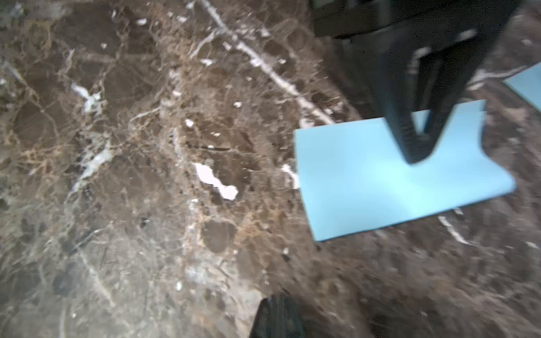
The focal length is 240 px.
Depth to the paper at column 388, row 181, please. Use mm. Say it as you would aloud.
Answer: One hundred thirty-six millimetres.
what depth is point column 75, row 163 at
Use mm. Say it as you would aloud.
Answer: One hundred thirty-two millimetres.
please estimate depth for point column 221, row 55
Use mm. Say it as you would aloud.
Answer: One hundred eighty-two millimetres.
